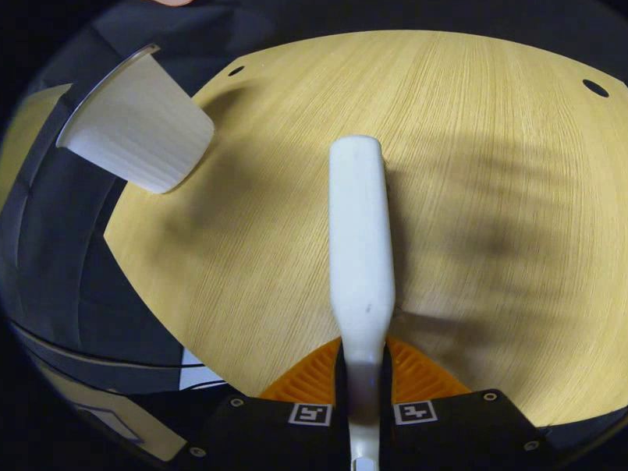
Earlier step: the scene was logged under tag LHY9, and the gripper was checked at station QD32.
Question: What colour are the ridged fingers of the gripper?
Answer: Orange

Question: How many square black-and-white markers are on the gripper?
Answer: Two

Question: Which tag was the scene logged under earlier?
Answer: LHY9

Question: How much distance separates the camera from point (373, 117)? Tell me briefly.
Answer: 0.202 meters.

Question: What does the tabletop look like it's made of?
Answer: Wood or wood-effect board

